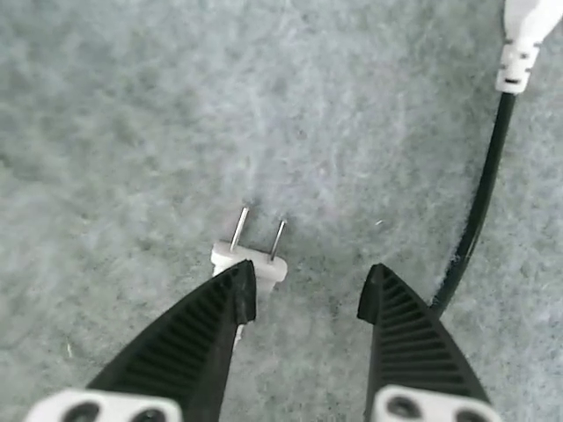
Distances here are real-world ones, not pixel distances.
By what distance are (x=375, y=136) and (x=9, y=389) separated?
148 mm

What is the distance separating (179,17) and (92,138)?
0.042m

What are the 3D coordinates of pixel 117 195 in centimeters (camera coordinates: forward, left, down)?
(12.1, 5.2, -0.5)

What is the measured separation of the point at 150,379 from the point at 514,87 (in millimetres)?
134

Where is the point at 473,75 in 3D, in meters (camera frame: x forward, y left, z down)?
(0.136, -0.063, -0.047)

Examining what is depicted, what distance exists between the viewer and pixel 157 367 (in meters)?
0.083

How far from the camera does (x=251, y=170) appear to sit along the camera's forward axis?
0.419 feet

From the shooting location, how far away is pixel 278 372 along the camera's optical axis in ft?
0.495

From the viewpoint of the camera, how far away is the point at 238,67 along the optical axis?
0.389 feet

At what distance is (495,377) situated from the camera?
17.7 centimetres

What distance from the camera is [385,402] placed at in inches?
2.87

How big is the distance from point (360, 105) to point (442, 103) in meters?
0.030

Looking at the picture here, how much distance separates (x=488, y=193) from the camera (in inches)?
5.80

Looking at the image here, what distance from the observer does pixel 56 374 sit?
0.431 feet

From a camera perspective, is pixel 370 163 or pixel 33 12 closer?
pixel 33 12

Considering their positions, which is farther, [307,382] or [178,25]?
[307,382]

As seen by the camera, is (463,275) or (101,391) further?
(463,275)
